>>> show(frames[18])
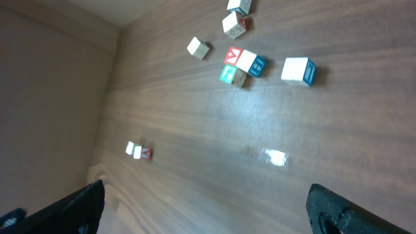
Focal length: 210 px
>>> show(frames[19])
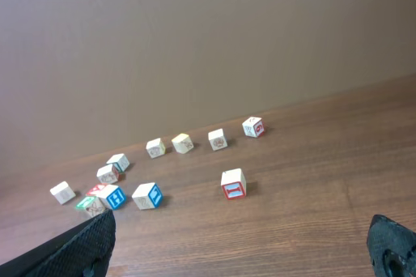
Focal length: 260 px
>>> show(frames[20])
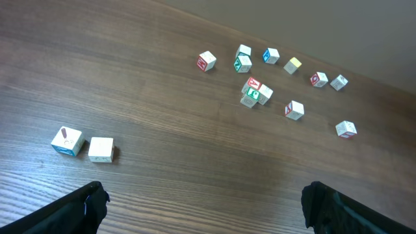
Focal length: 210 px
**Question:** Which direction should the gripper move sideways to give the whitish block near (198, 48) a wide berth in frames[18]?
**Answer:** right

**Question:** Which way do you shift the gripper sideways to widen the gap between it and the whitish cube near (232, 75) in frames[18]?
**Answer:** left

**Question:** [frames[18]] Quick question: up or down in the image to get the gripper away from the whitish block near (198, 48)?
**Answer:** down

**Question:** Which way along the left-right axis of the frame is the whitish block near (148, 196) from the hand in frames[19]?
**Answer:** left

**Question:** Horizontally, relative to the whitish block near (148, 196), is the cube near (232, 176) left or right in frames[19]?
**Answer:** right

